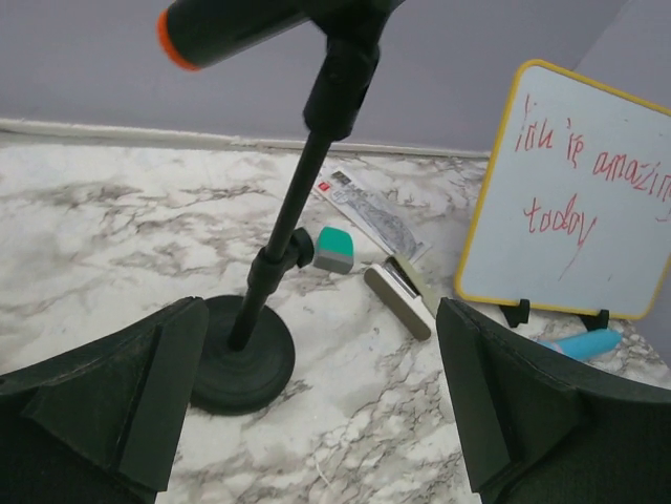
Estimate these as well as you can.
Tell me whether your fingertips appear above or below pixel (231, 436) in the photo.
Above

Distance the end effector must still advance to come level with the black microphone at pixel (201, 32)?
12.4 centimeters

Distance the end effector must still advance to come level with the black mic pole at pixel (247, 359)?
7.9 centimeters

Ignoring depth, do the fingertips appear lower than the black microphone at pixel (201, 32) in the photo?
Yes

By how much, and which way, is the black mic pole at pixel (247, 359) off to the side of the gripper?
Left: 7.2 centimeters

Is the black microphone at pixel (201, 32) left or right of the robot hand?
Left

